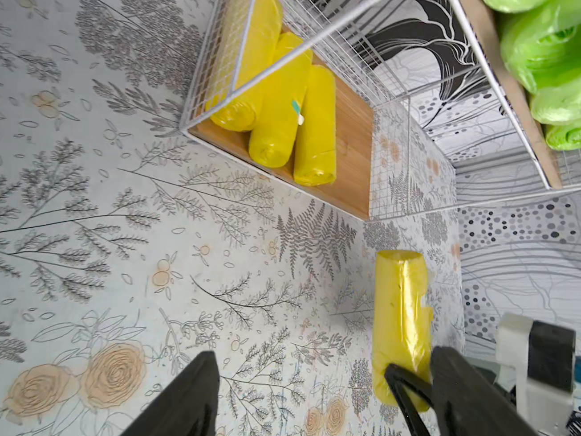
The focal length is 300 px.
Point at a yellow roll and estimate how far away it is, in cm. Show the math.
Location: (401, 314)
Edge pixels: (373, 326), (430, 329)
Apparent span = √((430 - 373)² + (329 - 326)²) = 57 px
Physical span ≈ 5.1 cm
Distance = focal length × physical span / apparent span = 300 × 5.1 / 57 = 26.8 cm
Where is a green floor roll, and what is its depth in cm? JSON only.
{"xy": [570, 43], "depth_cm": 15.9}
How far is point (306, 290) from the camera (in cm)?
36.3
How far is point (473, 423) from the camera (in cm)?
6.3
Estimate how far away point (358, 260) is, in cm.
45.3
